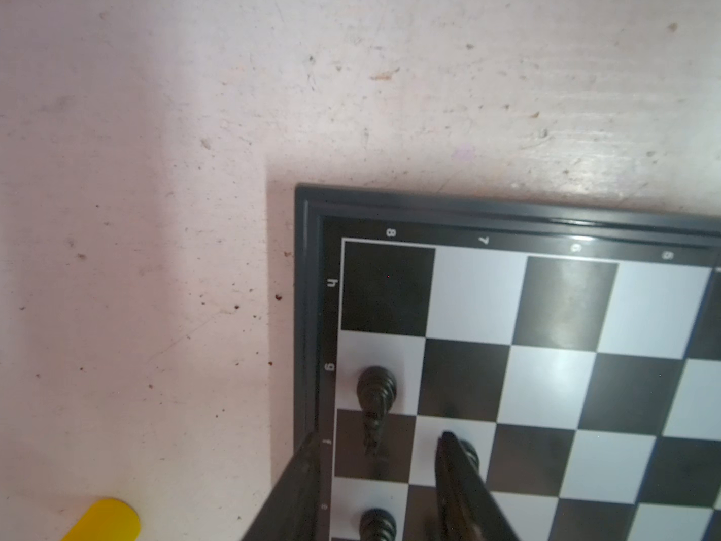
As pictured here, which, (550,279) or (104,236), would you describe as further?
(104,236)

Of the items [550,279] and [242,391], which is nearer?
[550,279]

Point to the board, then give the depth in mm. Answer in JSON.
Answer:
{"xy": [624, 385], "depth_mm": 108}

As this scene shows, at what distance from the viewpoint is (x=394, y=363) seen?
0.111 m

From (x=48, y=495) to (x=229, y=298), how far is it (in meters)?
0.131

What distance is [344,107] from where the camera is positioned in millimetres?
110

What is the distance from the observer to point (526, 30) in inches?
3.94

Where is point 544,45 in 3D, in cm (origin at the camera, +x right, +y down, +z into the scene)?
(5.7, -6.5, 10.1)

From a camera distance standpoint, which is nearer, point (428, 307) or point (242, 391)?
point (428, 307)

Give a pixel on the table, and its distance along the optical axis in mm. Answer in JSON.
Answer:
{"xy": [97, 228], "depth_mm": 127}

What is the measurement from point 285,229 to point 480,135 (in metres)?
0.073

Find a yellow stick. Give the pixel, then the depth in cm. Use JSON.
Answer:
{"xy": [97, 533], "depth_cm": 15.0}

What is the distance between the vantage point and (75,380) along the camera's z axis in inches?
5.76

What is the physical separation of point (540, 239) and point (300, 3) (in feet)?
0.321

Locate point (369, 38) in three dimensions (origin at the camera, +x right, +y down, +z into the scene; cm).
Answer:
(0.3, -6.7, 10.4)

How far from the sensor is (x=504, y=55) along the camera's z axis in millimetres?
102

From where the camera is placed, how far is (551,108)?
0.106m

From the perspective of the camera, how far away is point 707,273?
9.6 cm

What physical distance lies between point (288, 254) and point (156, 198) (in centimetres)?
4.9

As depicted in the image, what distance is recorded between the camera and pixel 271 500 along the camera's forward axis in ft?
0.241
